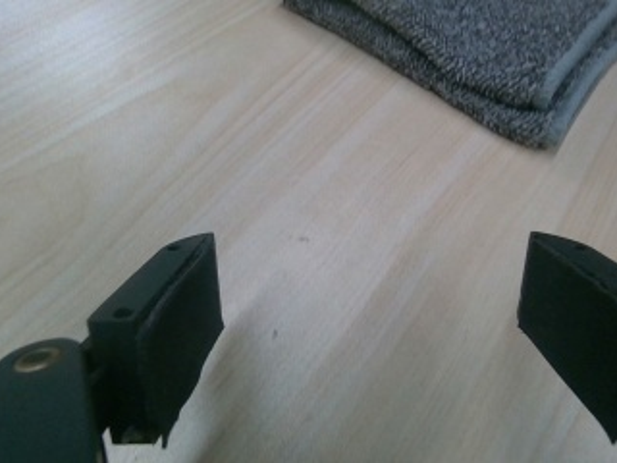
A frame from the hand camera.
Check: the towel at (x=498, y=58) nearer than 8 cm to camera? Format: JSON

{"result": false}

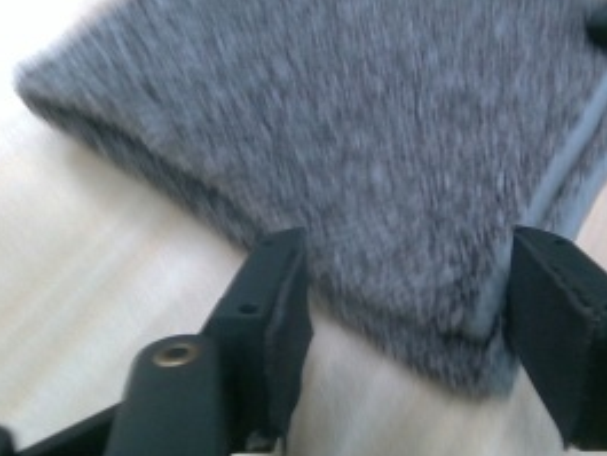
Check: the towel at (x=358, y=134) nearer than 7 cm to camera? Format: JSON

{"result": false}

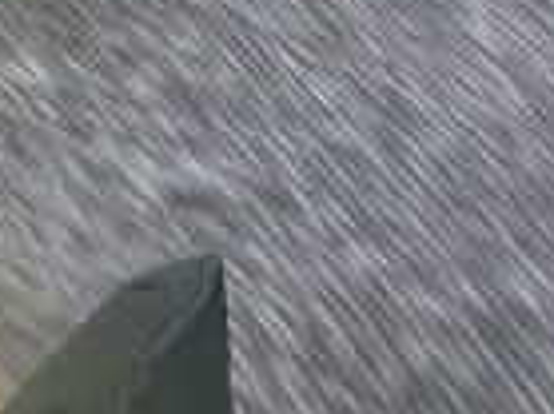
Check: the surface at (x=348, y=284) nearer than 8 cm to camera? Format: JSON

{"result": false}

